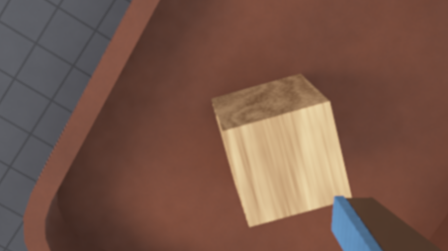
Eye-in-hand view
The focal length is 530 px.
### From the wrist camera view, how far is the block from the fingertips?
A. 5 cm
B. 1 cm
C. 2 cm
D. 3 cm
A

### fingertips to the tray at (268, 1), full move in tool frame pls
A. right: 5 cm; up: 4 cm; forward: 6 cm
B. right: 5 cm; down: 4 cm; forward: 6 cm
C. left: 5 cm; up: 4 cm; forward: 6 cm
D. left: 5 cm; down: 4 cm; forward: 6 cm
A

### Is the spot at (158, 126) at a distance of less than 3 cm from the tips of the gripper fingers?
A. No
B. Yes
A

